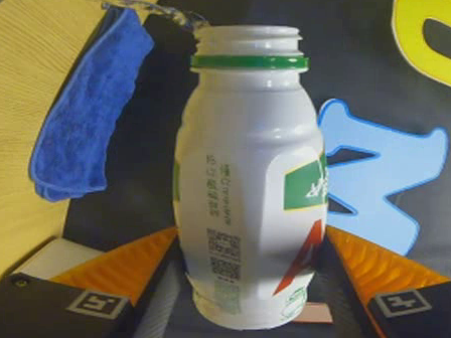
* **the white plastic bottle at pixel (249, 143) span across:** 5.2cm
